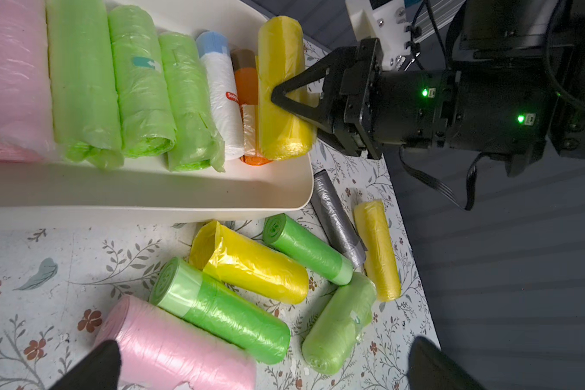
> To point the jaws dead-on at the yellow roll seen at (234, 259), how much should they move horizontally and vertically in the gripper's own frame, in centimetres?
left 3 centimetres and down 10 centimetres
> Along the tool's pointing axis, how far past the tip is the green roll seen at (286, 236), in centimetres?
approx. 23 centimetres
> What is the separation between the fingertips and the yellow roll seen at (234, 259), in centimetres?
approx. 19 centimetres
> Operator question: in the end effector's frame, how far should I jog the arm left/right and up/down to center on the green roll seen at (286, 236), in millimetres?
right 31 millimetres and down 121 millimetres
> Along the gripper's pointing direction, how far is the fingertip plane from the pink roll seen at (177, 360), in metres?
approx. 0.08 metres
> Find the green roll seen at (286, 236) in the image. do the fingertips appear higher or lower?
lower
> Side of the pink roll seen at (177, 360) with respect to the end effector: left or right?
left
